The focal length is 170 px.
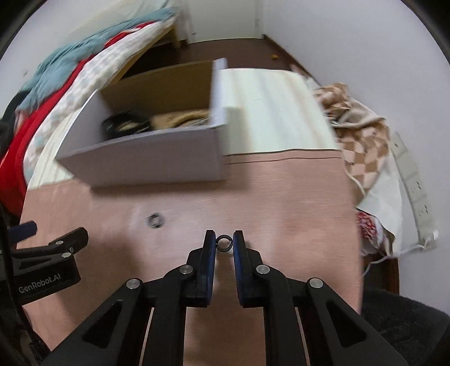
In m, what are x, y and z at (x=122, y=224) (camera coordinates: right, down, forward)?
(-0.101, 0.034, 0.151)

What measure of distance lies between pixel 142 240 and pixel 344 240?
0.624 feet

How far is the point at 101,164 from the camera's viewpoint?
13.4 cm

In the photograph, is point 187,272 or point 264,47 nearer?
point 187,272

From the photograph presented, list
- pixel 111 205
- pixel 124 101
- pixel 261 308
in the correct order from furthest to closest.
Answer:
pixel 124 101
pixel 111 205
pixel 261 308

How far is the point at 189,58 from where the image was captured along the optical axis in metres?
1.270

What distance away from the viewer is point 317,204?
0.148m

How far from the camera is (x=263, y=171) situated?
0.543ft

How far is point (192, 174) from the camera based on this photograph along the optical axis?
0.511ft

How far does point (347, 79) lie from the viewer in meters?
0.573

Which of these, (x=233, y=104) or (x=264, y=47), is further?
(x=264, y=47)

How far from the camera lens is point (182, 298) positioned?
0.196 feet

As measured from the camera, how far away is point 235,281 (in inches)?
4.93

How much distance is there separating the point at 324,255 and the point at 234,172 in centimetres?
11.7

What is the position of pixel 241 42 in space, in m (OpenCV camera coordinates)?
(0.198, -1.707, 1.453)

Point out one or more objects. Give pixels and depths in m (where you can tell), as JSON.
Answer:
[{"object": "small dark ring", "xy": [224, 243]}, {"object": "table", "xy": [281, 197], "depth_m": 0.153}, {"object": "box", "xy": [146, 158], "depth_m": 0.133}]

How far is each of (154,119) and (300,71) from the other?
79.8 cm

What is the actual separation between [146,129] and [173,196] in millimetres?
103
